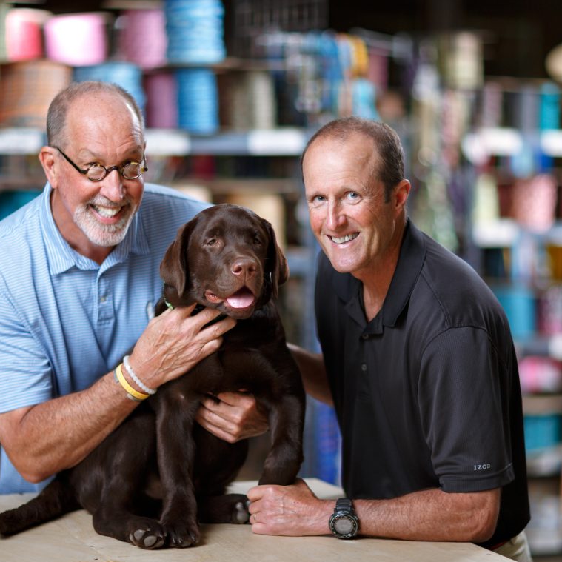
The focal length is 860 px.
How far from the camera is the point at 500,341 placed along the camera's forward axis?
210 cm

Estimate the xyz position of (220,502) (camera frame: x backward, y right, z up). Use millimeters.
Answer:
(-2248, -159, -578)

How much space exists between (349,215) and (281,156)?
9.93 ft

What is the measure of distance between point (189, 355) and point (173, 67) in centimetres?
250

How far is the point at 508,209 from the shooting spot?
5677mm

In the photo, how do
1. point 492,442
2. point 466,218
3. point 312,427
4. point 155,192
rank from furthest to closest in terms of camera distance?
point 466,218, point 312,427, point 155,192, point 492,442

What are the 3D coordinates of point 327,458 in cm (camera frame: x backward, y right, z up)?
(-424, 23, -88)

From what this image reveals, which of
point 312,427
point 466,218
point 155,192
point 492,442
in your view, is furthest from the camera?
point 466,218

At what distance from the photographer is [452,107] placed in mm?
5087

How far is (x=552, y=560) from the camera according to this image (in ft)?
15.8

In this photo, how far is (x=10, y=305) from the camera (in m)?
2.38

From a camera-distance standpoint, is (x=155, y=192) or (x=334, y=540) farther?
(x=155, y=192)

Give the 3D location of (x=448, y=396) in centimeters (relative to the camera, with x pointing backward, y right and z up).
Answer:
(-200, 39, -27)

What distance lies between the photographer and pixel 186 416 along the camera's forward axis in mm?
2233

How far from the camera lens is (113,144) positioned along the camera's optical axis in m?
2.30

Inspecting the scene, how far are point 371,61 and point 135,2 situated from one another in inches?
55.0

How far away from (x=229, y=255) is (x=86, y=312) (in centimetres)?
57

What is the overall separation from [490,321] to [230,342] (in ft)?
2.17

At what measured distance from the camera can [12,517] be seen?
212 centimetres

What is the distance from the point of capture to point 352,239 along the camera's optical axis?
223 cm

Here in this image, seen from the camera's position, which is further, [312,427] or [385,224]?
[312,427]

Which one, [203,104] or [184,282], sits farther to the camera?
[203,104]

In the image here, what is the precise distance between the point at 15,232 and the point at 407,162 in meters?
2.99
